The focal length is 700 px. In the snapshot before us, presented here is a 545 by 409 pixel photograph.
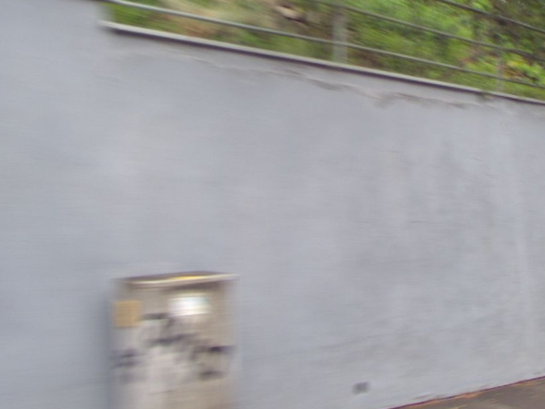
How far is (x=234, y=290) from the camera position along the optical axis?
4669 mm

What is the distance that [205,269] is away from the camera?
14.7ft

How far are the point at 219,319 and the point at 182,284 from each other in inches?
13.3

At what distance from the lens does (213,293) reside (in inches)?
161

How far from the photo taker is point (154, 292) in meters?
3.86

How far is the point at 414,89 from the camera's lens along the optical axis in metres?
6.16

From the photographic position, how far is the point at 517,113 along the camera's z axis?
716 cm

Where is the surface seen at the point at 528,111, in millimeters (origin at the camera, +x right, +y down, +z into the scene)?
(2667, -929, 7302)

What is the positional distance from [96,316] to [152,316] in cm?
41

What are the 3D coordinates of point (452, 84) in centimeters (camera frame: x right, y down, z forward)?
(167, -107, 653)

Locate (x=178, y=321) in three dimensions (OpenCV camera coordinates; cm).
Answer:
(-53, 63, 388)

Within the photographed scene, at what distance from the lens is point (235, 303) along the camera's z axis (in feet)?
15.3

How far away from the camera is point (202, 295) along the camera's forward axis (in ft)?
13.3

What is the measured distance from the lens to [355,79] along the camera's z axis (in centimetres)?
564

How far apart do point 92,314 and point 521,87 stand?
6016mm
